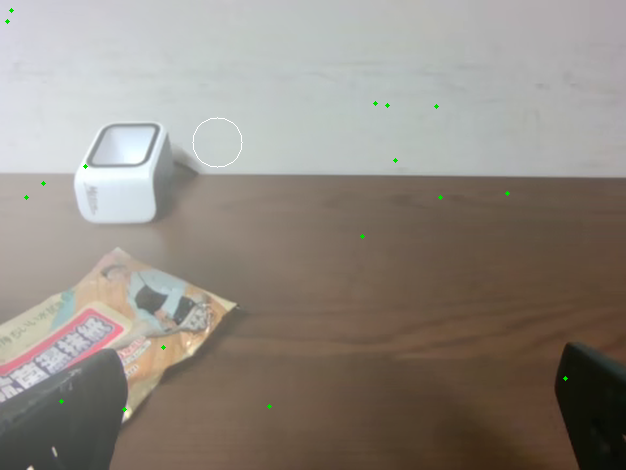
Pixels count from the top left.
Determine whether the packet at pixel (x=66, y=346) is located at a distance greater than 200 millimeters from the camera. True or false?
True
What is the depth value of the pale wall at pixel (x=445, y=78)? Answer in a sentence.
From the viewpoint of this photo, the pale wall at pixel (x=445, y=78) is 514 millimeters away.
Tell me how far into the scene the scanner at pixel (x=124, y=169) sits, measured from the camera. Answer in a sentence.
Relative to the camera, the scanner at pixel (x=124, y=169) sits at a depth of 468 millimeters.
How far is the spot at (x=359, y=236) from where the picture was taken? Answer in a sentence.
The scene depth at the spot at (x=359, y=236) is 454 millimeters.
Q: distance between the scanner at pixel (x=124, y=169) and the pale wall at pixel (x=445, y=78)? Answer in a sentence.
The scanner at pixel (x=124, y=169) and the pale wall at pixel (x=445, y=78) are 390 millimeters apart.
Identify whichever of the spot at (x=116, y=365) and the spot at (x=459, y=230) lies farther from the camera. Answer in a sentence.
Between the spot at (x=116, y=365) and the spot at (x=459, y=230), the greater distance from the camera belongs to the spot at (x=459, y=230).
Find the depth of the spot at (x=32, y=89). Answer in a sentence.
From the lens, the spot at (x=32, y=89) is about 569 millimeters away.
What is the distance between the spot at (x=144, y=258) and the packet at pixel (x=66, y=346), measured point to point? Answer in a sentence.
The real-world distance between the spot at (x=144, y=258) and the packet at pixel (x=66, y=346) is approximately 154 millimeters.
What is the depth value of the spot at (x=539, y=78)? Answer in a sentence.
The distance between the lens and the spot at (x=539, y=78) is 503 millimeters.
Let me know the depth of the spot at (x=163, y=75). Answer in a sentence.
From the lens, the spot at (x=163, y=75) is about 545 millimeters away.
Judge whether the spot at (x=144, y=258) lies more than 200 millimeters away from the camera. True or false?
True
